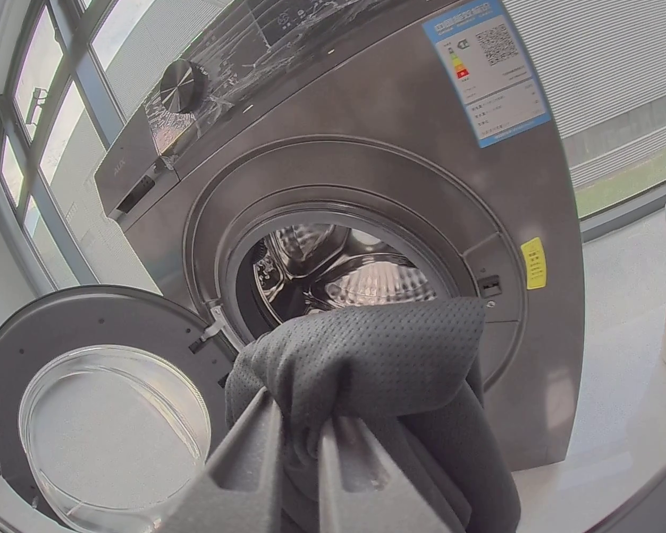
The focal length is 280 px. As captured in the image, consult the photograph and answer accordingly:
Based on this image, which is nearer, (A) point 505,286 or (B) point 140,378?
(A) point 505,286

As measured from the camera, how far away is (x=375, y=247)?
60.2 centimetres

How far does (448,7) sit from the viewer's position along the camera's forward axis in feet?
0.497

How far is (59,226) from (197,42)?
285.2 cm

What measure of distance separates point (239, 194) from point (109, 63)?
1.650m

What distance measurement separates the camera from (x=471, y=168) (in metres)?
0.215

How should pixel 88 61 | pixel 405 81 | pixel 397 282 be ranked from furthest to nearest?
1. pixel 88 61
2. pixel 397 282
3. pixel 405 81

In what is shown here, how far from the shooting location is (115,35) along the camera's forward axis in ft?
2.865

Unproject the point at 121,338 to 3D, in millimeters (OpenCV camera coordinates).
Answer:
(-292, 109, 316)

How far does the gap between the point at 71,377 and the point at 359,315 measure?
1.358ft

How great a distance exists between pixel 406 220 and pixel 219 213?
220mm

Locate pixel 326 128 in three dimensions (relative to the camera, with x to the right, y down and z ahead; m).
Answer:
(-0.003, -0.124, 0.230)

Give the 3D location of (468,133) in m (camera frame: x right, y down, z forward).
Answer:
(0.113, -0.105, 0.201)

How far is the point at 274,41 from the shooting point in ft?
0.619

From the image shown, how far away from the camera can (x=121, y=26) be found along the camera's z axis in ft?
2.761

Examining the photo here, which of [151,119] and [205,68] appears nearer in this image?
[205,68]

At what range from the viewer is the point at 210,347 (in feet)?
1.308

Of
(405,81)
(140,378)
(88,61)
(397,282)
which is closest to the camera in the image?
(405,81)

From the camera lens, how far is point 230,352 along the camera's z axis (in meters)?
0.436

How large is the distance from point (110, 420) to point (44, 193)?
288.9cm

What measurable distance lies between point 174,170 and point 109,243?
2.001m

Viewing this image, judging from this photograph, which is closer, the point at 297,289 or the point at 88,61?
the point at 297,289

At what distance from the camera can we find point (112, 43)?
35.36 inches
